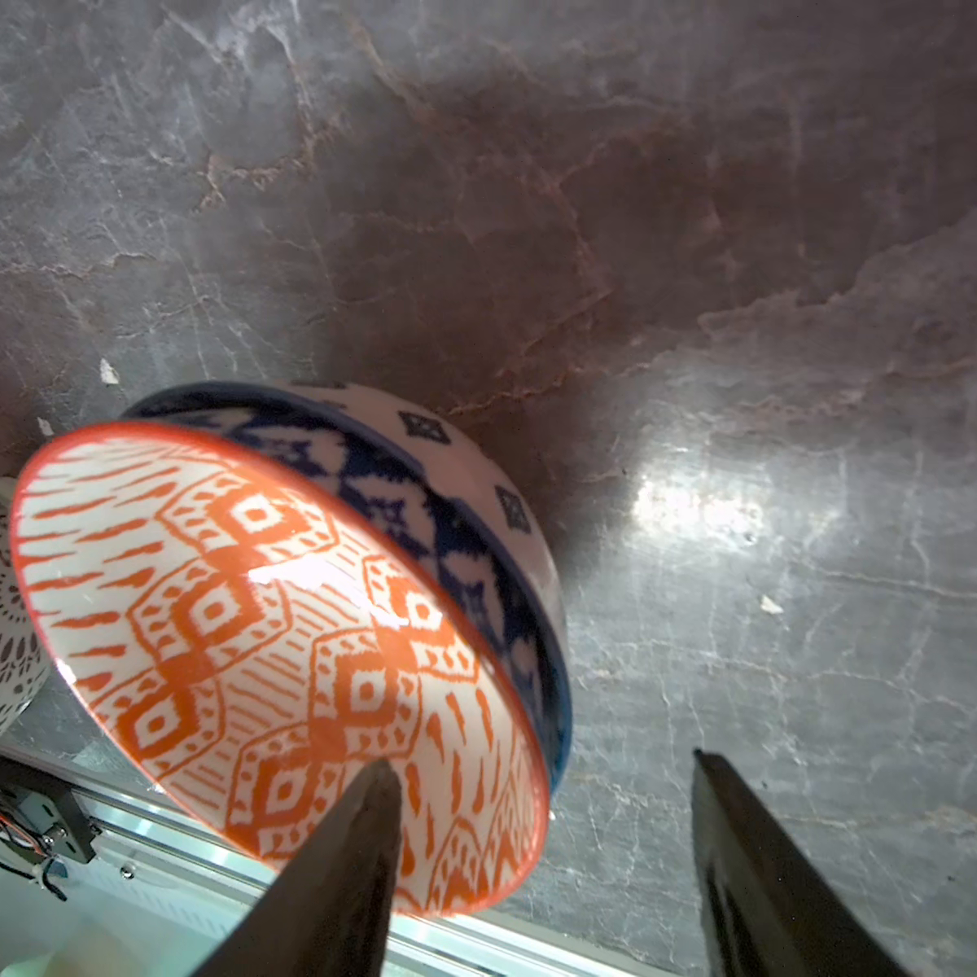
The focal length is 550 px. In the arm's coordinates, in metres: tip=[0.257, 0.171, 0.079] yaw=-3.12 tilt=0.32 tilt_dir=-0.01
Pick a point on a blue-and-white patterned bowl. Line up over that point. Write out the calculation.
Blue-and-white patterned bowl: at (484, 506)
Where the gripper would land: (540, 790)
Gap right in the image ≈ -0.016 m
Gap up in the image ≈ 0.041 m
Image right, in the arm's axes = (cos(yaw), sin(yaw)) = (cos(-3.12), sin(-3.12)) = (-1.000, -0.022)
Image up, in the arm's axes = (-sin(yaw), cos(yaw)) = (0.022, -1.000)
Move = gap right × image right + gap up × image up = -0.016 × (-1.000, -0.022) + 0.041 × (0.022, -1.000) = (0.017, -0.041) m
Target = tip + move = (0.257, 0.171) + (0.017, -0.041) = (0.274, 0.130) m
Length of the move = √(0.017² + (-0.041)²) = 0.044 m
Lined up already (within 0.02 m)? 0.044 ≥ 0.02, so no
